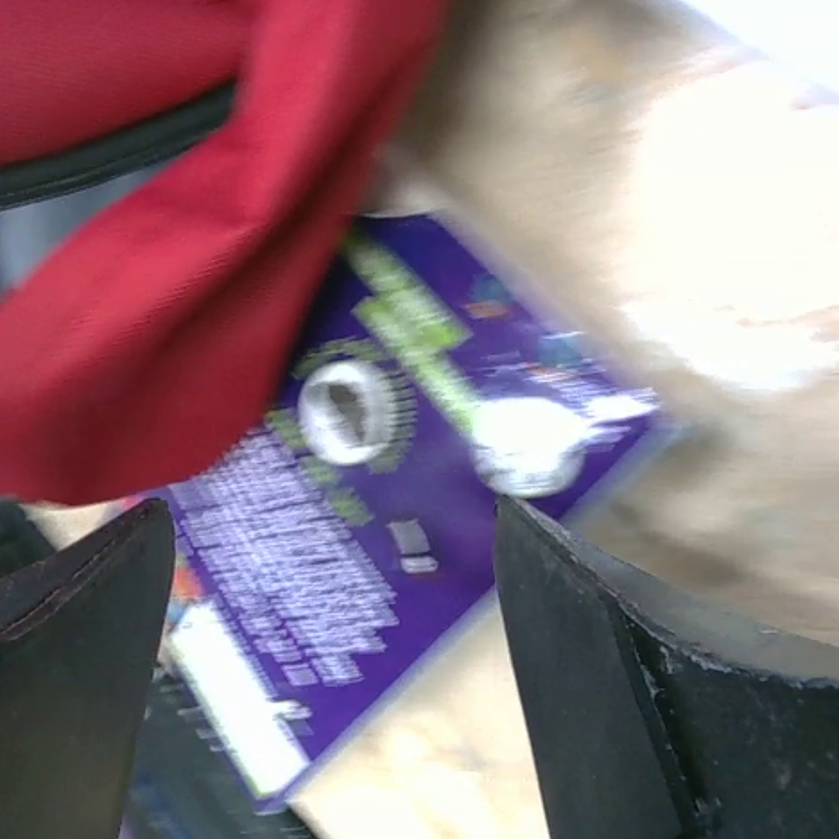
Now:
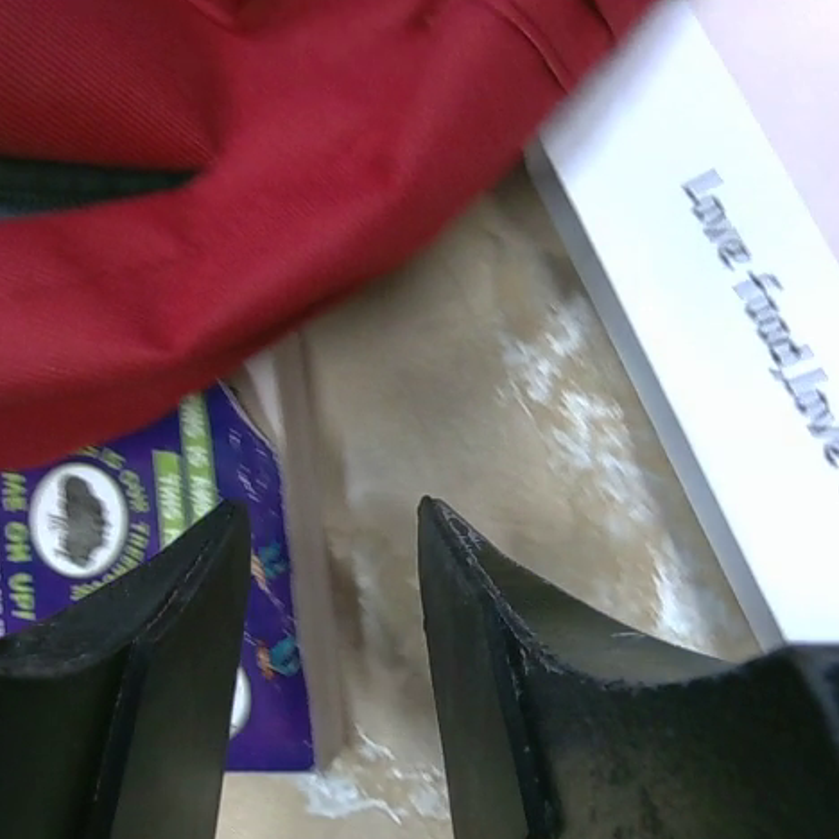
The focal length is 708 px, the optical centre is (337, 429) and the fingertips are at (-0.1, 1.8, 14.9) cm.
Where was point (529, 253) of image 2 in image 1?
[566, 7]
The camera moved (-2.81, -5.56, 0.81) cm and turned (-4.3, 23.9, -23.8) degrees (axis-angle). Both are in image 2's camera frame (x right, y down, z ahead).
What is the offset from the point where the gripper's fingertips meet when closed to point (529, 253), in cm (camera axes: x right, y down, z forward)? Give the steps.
Match in image 1: (566, 7)
Lens distortion: small
Without the rotation = (566, 7) rotated by (4.3, -23.9, 23.8) degrees = (427, 41)
Shift in y = 41 − 253 = -212 px
Pixels from centre = 41 − 429 = -388 px
Depth = (focal length × move down − pixels from centre × move ahead) ÷ shift = (708 × (-5.56) − (-388) × 0.81) ÷ (-212) = (-3936.48 − (-314.28)) ÷ (-212) = -3622.2 ÷ (-212) = 17.1 cm
Right of the camera = (x − centre x) × depth ÷ focal length = (529 − 337) × 17.1 ÷ 708 = 4.6 cm
Down from the camera = (y − centre y) × depth ÷ focal length = (253 − 429) × 17.1 ÷ 708 = -4.3 cm
Offset = (right, down, depth) − fingertips = (4.6, -4.3, 17.1) − (-0.1, 1.8, 14.9) = (4.7, -6.1, 2.2) cm
Is that point where the fingertips would close? no
